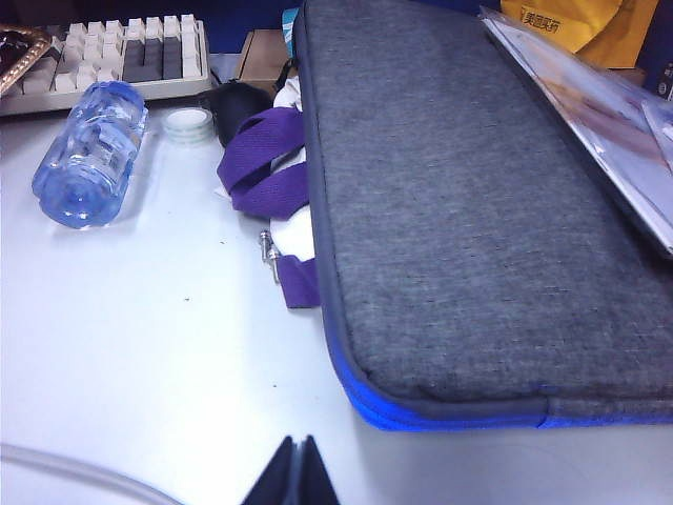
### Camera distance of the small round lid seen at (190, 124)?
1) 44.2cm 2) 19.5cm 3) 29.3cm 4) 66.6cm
1

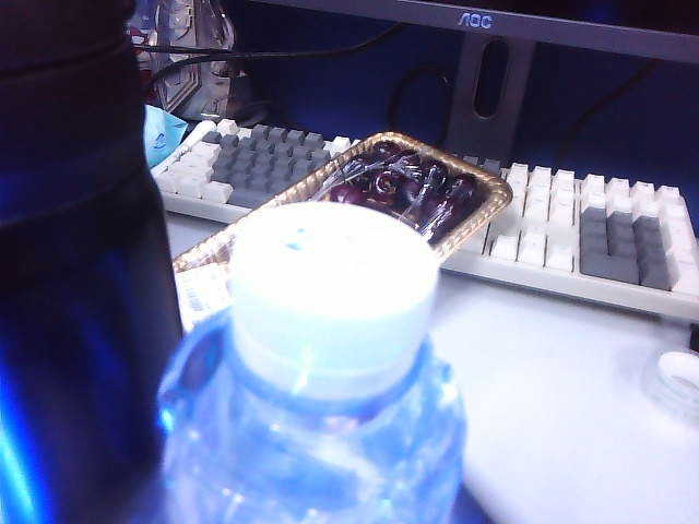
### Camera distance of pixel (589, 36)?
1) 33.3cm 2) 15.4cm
1

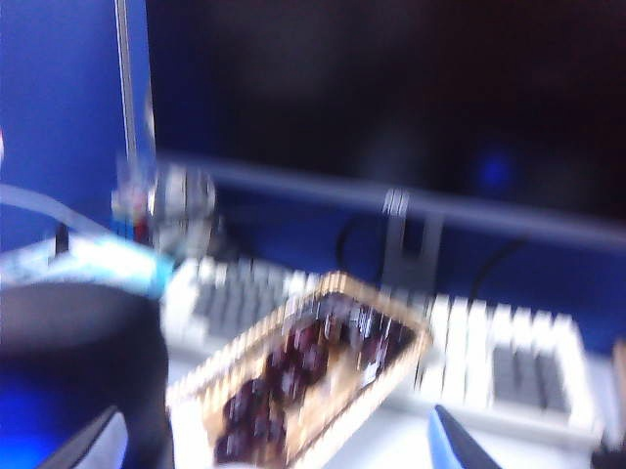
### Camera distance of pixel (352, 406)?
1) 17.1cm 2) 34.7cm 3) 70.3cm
2

